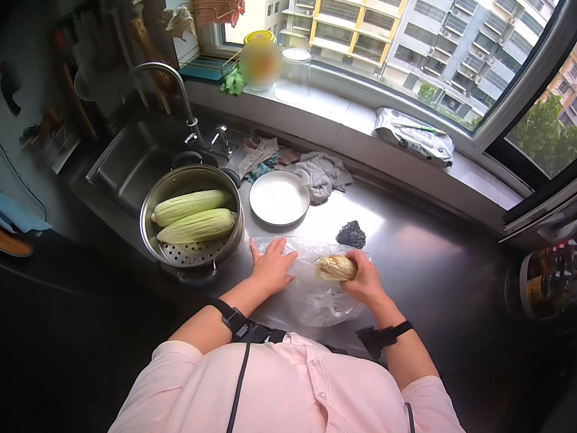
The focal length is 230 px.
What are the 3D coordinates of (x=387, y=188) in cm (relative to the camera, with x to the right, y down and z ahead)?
(33.9, -9.4, 73.9)

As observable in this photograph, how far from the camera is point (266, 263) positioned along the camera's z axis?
496mm

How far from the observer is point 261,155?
0.708 meters

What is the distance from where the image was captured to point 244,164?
0.704 meters

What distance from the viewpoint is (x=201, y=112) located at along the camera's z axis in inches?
29.99

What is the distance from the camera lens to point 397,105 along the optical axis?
583 mm

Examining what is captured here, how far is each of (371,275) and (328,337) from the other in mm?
293

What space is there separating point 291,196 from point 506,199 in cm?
76.4

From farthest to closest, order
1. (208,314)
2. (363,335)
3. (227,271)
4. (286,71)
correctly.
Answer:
(286,71)
(227,271)
(363,335)
(208,314)

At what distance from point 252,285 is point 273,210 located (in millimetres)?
265

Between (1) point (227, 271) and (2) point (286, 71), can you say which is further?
(2) point (286, 71)

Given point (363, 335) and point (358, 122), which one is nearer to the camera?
point (363, 335)

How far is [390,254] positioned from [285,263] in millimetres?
435

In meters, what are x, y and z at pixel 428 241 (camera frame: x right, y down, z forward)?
(0.495, 0.096, 0.717)

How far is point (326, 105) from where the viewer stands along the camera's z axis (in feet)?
2.093

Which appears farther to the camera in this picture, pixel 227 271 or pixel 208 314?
pixel 227 271

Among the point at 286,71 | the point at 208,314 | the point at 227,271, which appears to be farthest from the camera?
the point at 286,71

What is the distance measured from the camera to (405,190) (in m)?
0.722

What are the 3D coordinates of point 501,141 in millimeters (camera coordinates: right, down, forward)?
(741, -252, 515)

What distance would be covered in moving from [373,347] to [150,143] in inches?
45.29

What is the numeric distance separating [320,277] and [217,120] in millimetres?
650

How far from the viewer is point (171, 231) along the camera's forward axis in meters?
0.473

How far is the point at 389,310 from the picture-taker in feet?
1.300
